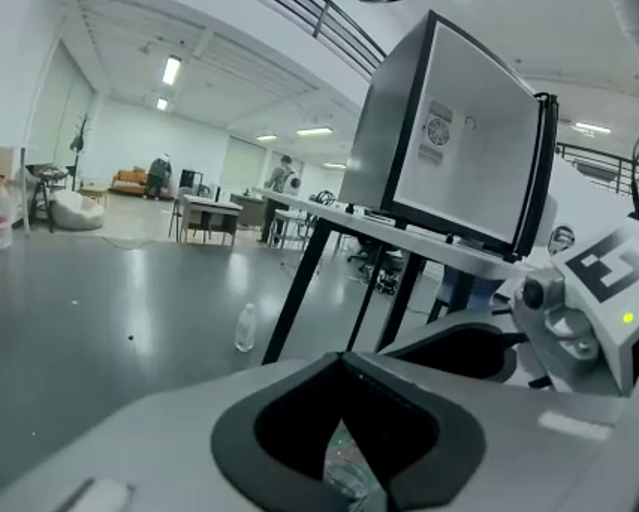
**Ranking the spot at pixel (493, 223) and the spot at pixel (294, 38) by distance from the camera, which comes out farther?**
Comparing the spot at pixel (493, 223) with the spot at pixel (294, 38), the object at greater depth is the spot at pixel (294, 38).

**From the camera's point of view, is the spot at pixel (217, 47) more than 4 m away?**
no

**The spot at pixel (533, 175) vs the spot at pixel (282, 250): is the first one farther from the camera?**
no

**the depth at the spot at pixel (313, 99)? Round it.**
The image puts the spot at pixel (313, 99) at a depth of 3.5 m.

